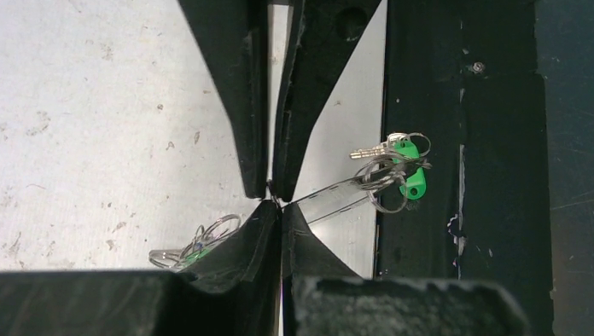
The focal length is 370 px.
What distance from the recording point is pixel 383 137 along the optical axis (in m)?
0.313

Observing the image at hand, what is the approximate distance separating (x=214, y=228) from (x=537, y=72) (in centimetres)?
30.6

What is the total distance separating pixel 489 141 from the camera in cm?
30.7

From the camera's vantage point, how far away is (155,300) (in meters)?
0.033

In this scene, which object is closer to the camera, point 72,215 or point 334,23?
point 334,23

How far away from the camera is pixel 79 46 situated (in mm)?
341

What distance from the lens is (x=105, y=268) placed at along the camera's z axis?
0.984 feet

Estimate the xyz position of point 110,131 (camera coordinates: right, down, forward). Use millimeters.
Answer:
(-165, -32, 323)

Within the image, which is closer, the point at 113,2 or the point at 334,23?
the point at 334,23

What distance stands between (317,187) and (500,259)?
154 millimetres

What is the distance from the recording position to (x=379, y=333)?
30 mm

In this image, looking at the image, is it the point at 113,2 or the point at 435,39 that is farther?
the point at 113,2

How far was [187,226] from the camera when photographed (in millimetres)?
304

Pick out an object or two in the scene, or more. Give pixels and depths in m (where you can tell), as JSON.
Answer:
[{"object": "keyring", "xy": [331, 196]}, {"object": "green key", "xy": [412, 181], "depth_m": 0.302}]

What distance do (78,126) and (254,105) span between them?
0.279 metres

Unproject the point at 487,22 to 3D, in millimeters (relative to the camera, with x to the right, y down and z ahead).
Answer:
(170, -130, 328)

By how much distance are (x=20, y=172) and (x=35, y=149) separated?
2.3 cm

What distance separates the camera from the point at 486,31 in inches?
12.85
